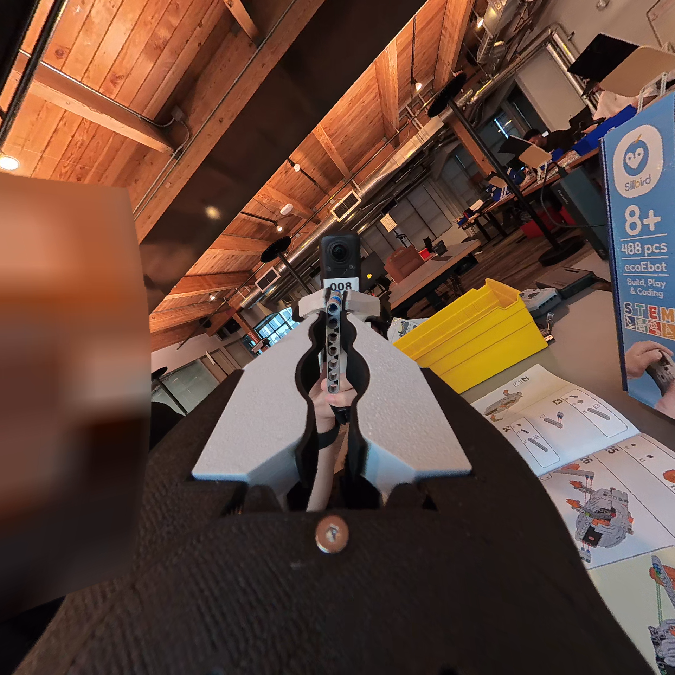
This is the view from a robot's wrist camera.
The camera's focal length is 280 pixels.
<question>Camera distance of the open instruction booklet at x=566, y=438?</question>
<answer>27.6 cm</answer>
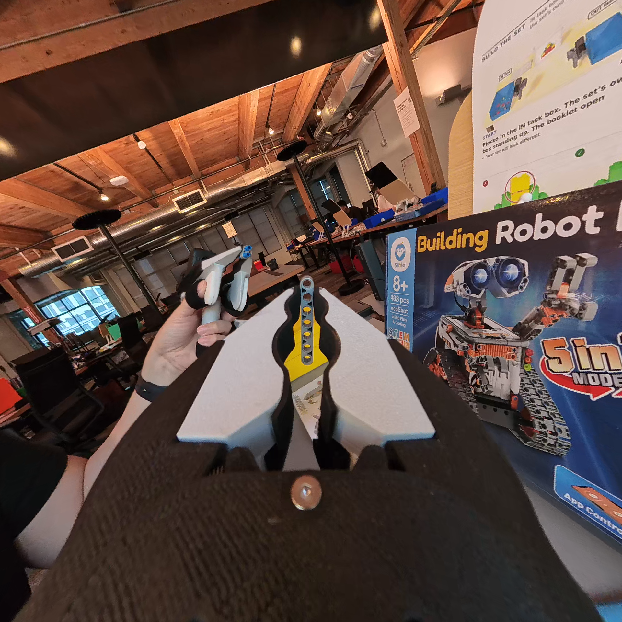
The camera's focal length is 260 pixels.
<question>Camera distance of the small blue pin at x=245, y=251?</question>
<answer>30.6 cm</answer>
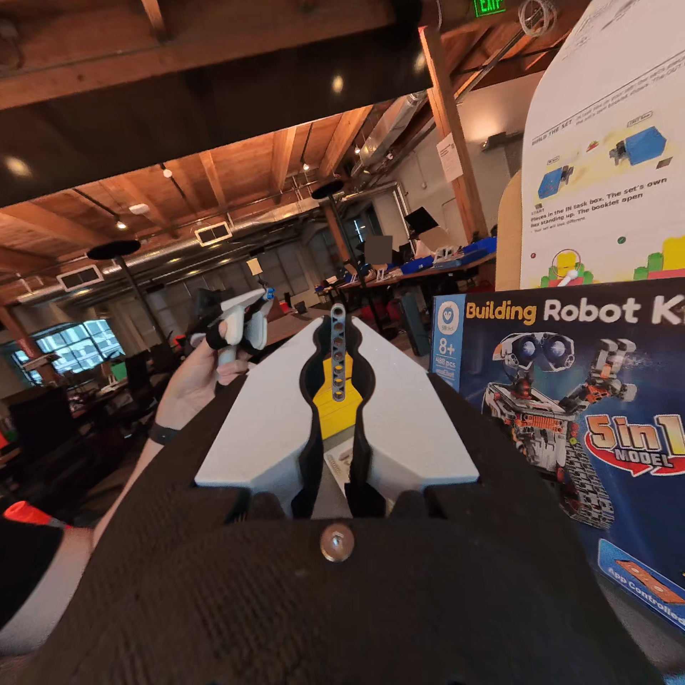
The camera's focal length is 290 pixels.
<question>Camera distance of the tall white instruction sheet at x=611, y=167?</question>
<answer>26.4 cm</answer>
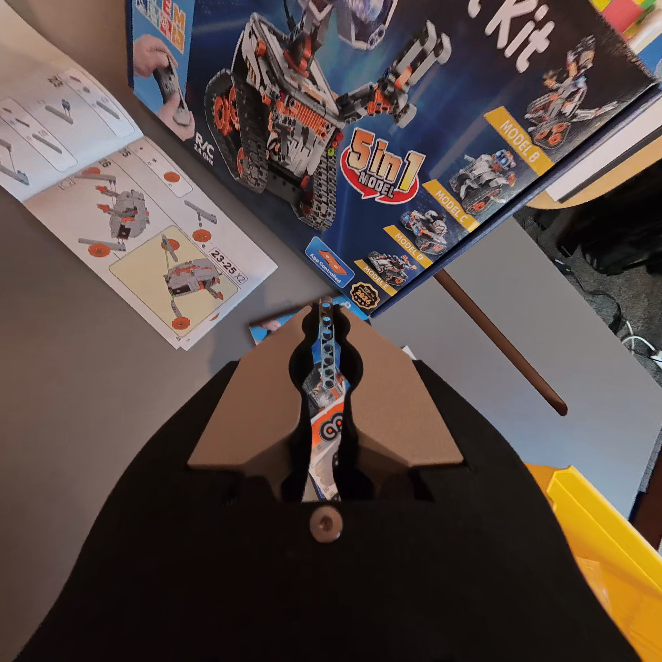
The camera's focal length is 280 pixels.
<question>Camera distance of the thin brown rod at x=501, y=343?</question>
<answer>36.5 cm</answer>
